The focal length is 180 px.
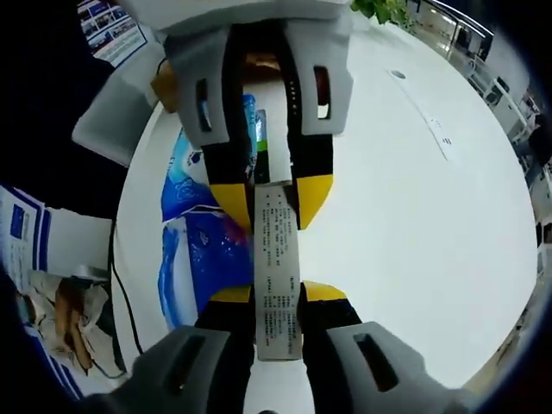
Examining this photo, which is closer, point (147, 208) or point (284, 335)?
point (284, 335)

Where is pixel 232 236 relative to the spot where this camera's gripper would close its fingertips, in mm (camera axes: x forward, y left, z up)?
(23, 49, 27)

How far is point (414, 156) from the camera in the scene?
201 millimetres

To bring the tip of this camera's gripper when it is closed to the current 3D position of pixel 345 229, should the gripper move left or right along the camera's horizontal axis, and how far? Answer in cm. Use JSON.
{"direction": "right", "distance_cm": 6.1}

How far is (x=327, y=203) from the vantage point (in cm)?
19.4

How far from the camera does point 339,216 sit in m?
0.186

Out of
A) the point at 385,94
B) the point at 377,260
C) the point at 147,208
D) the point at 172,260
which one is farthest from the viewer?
the point at 385,94

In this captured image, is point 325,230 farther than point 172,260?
Yes

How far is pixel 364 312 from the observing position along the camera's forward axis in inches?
5.75

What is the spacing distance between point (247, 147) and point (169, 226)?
0.124 m

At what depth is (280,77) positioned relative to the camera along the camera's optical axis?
29.3cm

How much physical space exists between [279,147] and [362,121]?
13.6cm

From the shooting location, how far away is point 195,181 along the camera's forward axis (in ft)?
0.585

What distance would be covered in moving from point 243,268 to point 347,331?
0.103 meters

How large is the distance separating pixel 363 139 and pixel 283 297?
0.725ft

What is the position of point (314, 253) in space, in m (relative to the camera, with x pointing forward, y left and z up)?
(0.176, -0.038, -0.050)

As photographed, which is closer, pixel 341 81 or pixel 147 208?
pixel 341 81

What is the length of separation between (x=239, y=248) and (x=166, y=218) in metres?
0.090

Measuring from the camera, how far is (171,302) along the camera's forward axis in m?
0.118

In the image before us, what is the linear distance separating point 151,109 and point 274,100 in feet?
1.093

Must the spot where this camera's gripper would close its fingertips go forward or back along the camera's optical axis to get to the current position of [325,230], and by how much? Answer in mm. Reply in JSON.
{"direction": "forward", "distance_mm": 55}

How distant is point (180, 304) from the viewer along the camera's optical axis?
117mm

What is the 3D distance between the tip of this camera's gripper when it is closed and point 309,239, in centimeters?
6.2

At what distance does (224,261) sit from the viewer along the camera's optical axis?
0.454 ft

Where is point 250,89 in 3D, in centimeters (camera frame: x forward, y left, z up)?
(28.8, 4.9, 21.4)

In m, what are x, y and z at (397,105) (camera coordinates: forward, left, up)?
(0.240, -0.218, 0.178)

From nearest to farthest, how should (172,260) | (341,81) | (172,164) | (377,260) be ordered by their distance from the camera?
(341,81) < (172,260) < (377,260) < (172,164)
